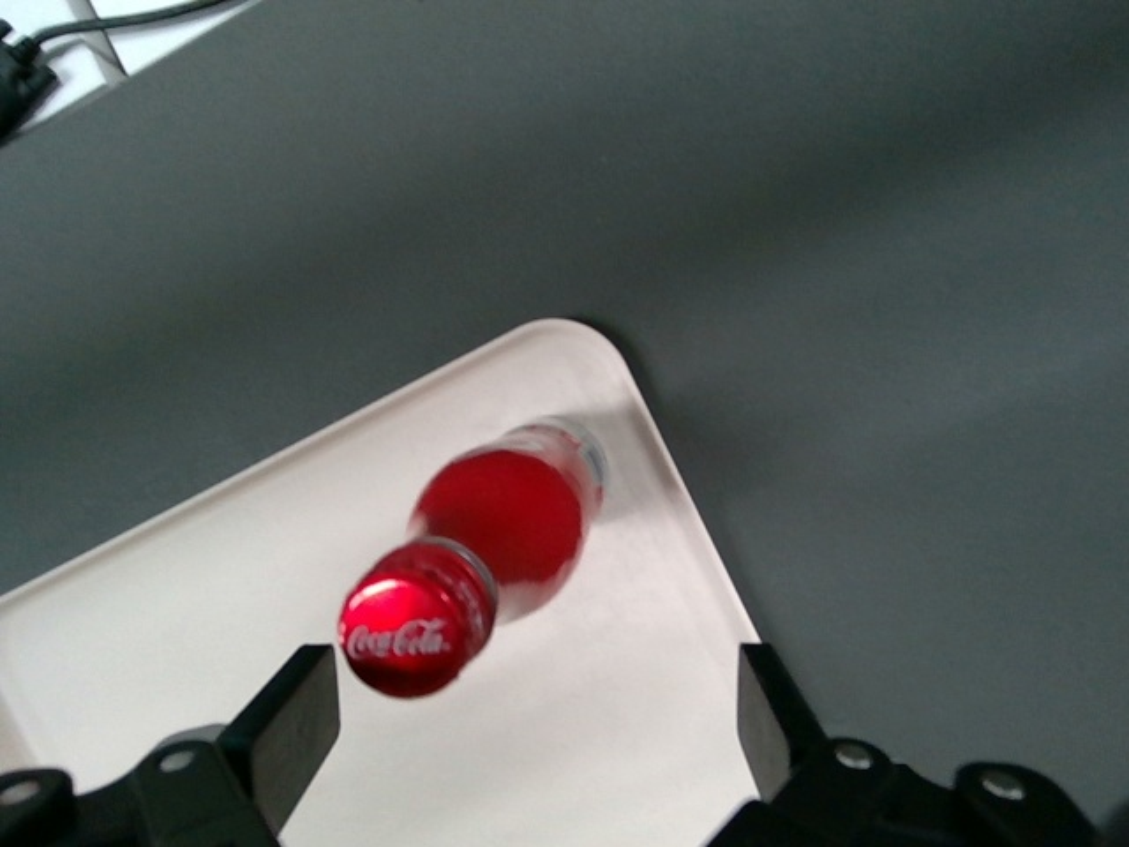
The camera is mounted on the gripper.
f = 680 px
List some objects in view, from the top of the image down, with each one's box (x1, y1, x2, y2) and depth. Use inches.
1. white tray: [0, 319, 757, 847]; 12.3 in
2. red plastic bottle: [339, 418, 607, 697]; 6.7 in

